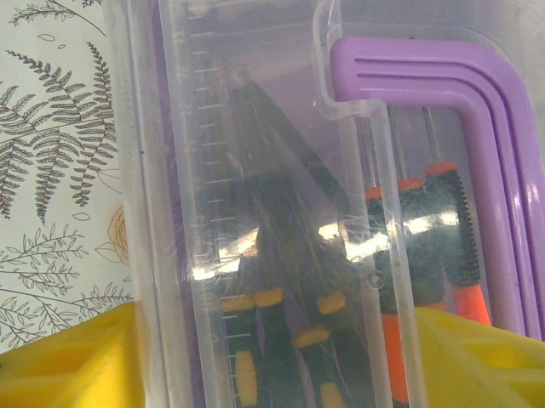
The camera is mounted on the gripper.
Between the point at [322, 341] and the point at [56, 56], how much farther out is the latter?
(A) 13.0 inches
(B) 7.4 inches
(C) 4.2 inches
(C) 4.2 inches
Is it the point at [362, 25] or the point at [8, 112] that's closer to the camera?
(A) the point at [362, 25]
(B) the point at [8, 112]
(A) the point at [362, 25]
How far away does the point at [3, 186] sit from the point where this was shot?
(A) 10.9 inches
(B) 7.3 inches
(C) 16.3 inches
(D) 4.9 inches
(B) 7.3 inches
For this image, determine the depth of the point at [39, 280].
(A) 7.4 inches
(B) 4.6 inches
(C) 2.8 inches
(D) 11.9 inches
(A) 7.4 inches
